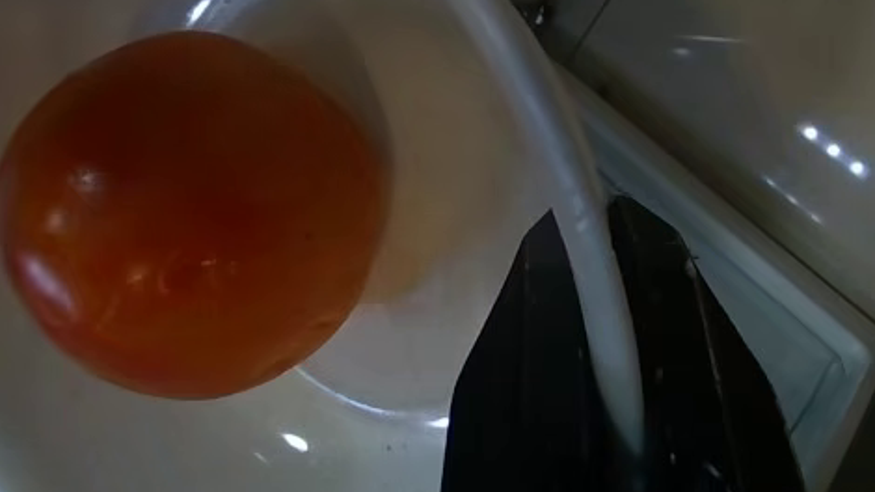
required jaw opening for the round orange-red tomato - 2.2 inches.
